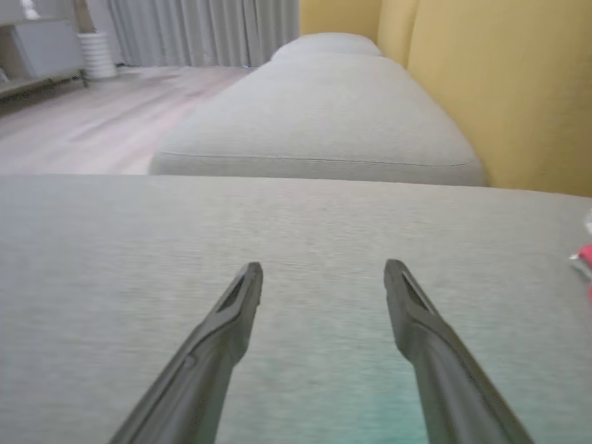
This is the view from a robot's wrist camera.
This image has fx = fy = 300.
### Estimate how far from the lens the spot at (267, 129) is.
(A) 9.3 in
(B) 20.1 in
B

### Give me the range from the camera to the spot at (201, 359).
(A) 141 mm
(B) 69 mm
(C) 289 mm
B

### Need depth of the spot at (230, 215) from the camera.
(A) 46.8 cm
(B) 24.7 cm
B

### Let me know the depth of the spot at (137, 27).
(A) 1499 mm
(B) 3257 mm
B

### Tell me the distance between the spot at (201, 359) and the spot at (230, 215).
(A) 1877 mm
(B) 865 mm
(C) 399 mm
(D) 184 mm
D

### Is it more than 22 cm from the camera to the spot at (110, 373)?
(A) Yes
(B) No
B

